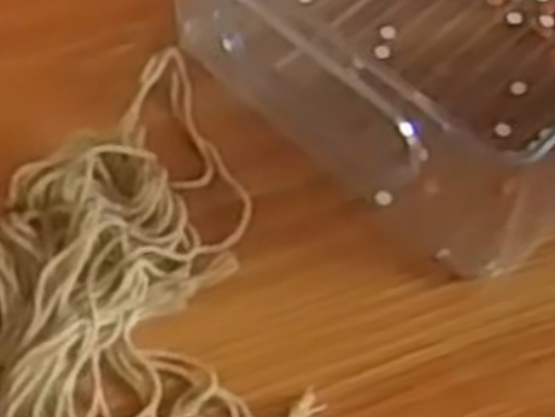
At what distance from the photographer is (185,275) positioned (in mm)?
430

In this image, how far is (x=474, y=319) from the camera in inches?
16.64

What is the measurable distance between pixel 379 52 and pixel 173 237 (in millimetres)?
106

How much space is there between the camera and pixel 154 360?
0.416 metres

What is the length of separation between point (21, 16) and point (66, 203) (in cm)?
10.2

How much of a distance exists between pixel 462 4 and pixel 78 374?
7.81 inches

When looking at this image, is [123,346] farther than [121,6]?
No

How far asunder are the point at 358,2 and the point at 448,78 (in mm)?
47

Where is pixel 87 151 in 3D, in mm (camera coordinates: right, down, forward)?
(-61, -18, 429)

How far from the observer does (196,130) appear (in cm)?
46.4

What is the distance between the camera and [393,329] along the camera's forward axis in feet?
1.429

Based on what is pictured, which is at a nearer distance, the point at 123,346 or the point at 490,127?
the point at 123,346

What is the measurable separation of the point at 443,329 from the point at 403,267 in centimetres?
2.7

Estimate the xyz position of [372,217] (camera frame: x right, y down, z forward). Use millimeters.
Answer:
(32, 3, 449)

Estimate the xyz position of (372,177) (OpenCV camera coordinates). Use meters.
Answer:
(0.032, -0.010, 0.444)

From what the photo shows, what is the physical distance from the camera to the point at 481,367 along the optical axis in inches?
16.66

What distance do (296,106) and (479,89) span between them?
2.69 inches

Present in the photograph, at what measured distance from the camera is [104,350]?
418 millimetres

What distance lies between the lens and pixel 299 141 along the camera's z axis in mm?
451

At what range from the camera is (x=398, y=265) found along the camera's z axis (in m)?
0.443

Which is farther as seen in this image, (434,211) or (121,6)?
(121,6)
